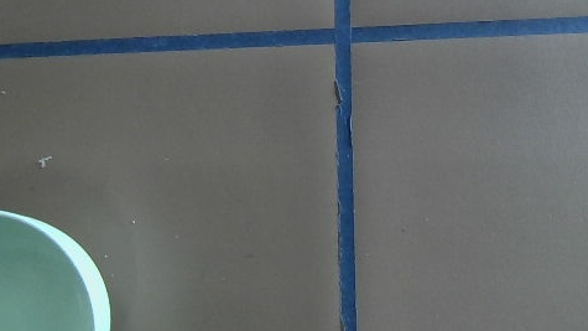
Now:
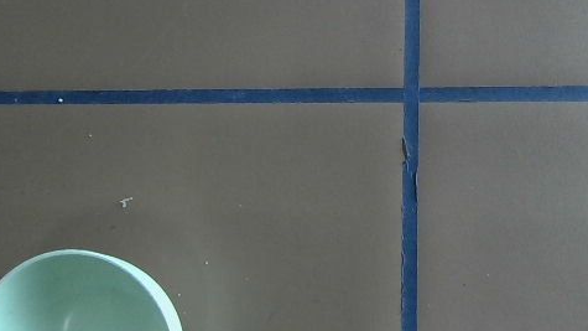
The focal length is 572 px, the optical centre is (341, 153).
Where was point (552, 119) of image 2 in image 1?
[489, 55]
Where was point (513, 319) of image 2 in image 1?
[453, 263]
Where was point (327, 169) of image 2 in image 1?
[257, 117]
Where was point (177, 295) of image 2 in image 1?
[103, 257]
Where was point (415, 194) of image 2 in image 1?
[349, 139]
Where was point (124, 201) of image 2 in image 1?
[43, 160]
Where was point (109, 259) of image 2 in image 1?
[23, 219]
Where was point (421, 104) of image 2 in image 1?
[353, 45]
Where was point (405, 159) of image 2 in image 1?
[338, 103]
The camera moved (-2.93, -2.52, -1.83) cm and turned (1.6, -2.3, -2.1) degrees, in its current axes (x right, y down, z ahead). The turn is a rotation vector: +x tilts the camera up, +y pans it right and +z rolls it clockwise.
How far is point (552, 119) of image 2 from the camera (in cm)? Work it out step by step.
Same point in image 1: (489, 55)
Lens distortion: small
With the camera's turn undone = (489, 55) rotated by (-1.6, 2.3, 2.1) degrees = (516, 76)
Shift in y = 76 - 119 = -43 px
Pixels from centre = 76 - 153 = -77 px
Depth = (focal length * move down - pixels from centre * move ahead) / shift = (572 * (-2.52) - (-77) * (-1.83)) / (-43) = (-1441.44 - 140.91) / (-43) = -1582.35 / (-43) = 36.8 cm
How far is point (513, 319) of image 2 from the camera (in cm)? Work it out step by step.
Same point in image 1: (453, 263)
Lens distortion: small
With the camera's turn undone = (453, 263) rotated by (-1.6, 2.3, 2.1) degrees = (473, 285)
Shift in x = 473 - 513 = -40 px
Pixels from centre = 473 - 341 = 132 px
Depth = (focal length * move right - pixels from centre * move ahead) / shift = (572 * (-2.93) - 132 * (-1.83)) / (-40) = (-1675.96 - (-241.56)) / (-40) = -1434.4 / (-40) = 35.9 cm
